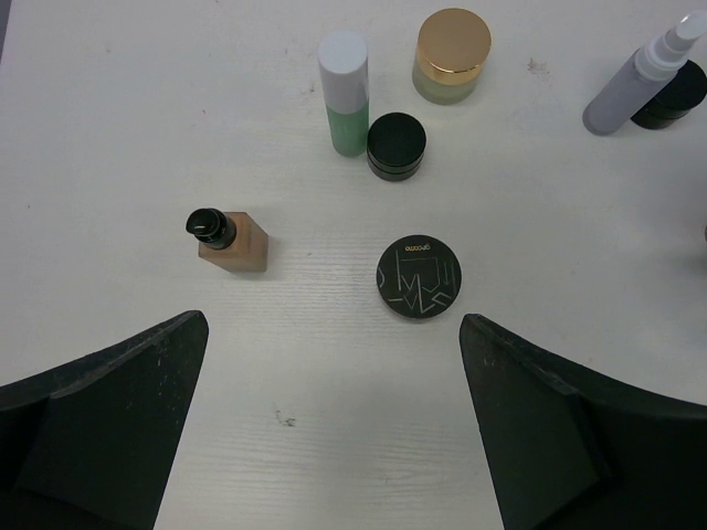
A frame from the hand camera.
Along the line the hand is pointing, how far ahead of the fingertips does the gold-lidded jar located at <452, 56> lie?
24.5 cm
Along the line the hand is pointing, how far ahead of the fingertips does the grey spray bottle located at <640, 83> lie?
20.2 cm
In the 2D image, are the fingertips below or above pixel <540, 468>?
above
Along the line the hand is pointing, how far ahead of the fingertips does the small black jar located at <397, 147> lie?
19.6 cm
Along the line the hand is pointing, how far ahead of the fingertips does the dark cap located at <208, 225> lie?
10.1 cm
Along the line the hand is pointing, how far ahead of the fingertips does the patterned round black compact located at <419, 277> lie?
11.3 cm
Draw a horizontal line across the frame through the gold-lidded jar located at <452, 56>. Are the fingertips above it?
no
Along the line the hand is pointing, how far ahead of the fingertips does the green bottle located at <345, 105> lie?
17.9 cm
